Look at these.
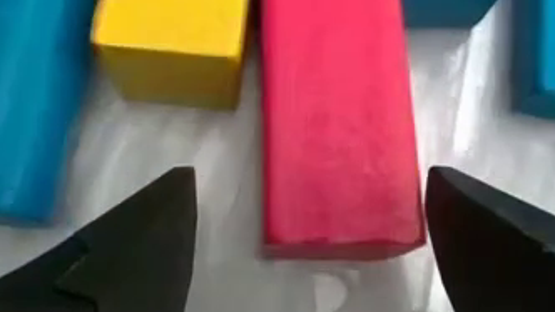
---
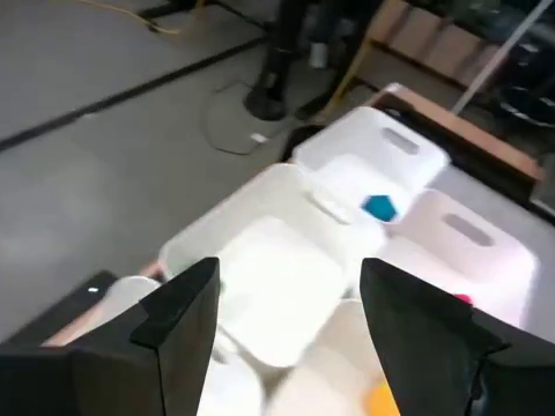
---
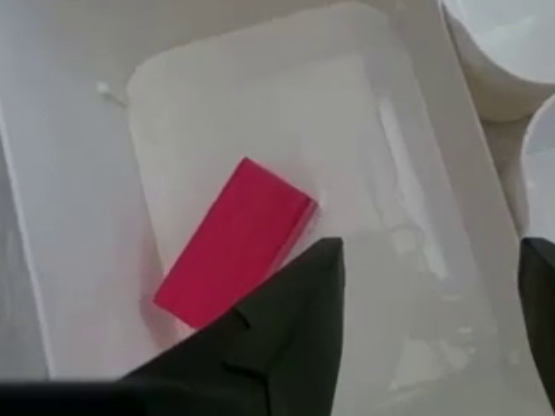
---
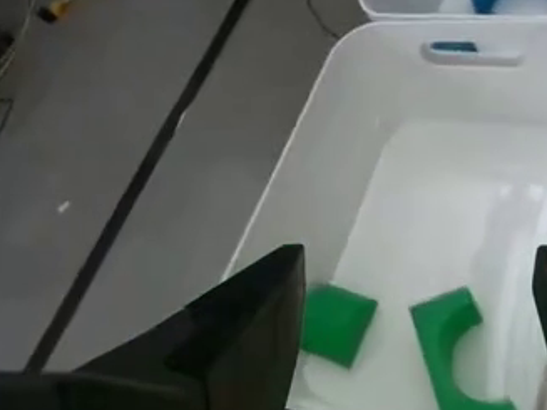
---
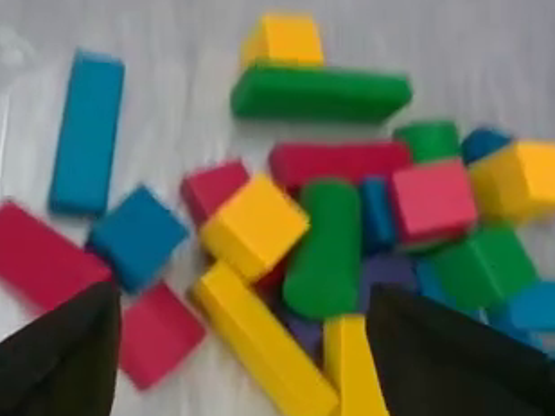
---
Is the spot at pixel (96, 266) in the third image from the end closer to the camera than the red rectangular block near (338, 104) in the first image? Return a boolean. false
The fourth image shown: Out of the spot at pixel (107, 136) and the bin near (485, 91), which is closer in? the bin near (485, 91)
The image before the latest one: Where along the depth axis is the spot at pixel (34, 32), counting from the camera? around 277.1 cm
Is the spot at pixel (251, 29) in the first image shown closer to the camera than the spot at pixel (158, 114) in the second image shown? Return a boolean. true
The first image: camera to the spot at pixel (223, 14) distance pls around 10.9 cm
